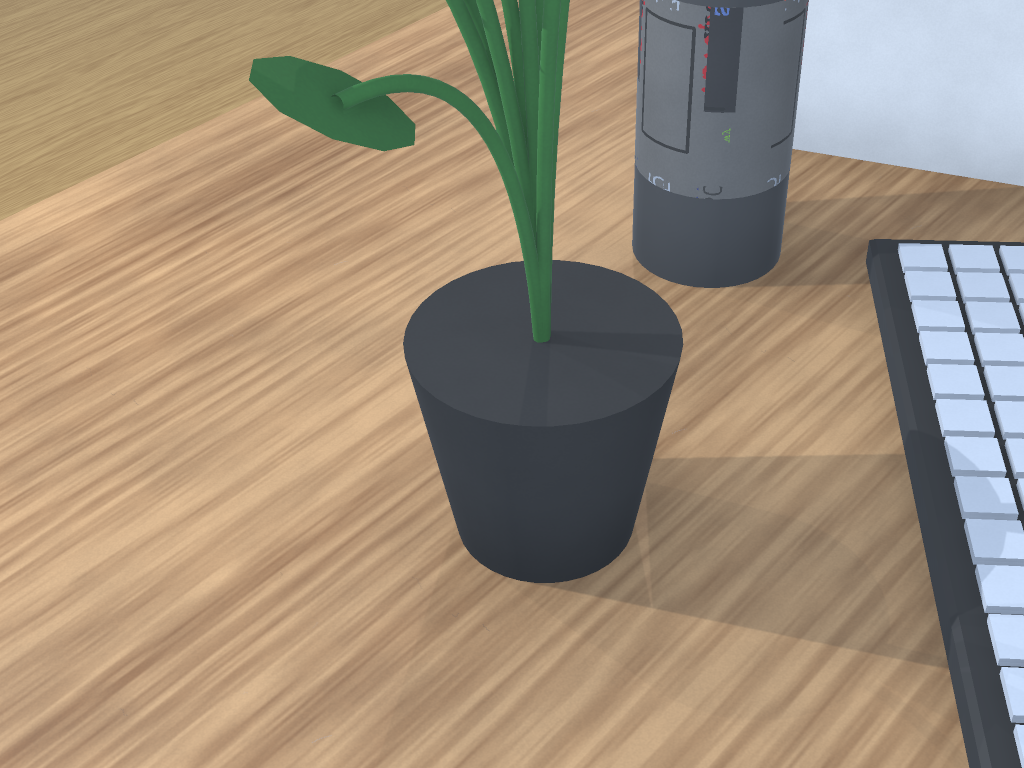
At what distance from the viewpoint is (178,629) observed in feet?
1.36

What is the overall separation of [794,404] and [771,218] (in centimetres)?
8.5

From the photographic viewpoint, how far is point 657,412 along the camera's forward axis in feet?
1.29

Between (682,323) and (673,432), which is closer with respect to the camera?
(673,432)

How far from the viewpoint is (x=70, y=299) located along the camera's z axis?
21.72 inches

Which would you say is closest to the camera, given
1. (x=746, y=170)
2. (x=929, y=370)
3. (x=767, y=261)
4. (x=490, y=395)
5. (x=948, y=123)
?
(x=490, y=395)

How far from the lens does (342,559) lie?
1.429 ft

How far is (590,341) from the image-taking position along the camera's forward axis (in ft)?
1.31

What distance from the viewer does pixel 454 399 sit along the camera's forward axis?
1.250 ft

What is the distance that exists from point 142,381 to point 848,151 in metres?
0.32

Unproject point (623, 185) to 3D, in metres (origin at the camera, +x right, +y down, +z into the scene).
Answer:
(0.049, -0.086, 0.610)

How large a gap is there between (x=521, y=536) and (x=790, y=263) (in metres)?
0.21

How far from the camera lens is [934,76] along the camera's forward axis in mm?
587

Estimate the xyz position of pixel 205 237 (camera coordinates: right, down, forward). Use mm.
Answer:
(-128, -61, 585)

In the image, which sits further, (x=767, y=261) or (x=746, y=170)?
(x=767, y=261)

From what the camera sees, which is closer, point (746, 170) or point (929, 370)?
point (929, 370)

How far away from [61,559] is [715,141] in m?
0.27

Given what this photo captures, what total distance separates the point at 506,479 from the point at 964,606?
0.440 feet

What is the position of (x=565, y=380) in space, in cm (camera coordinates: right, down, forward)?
(1.5, -0.1, 38.6)

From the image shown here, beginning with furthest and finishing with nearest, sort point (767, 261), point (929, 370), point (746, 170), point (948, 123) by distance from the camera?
point (948, 123) → point (767, 261) → point (746, 170) → point (929, 370)

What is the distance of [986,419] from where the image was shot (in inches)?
17.87

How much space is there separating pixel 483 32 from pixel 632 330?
0.10 meters

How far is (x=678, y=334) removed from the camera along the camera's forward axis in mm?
402
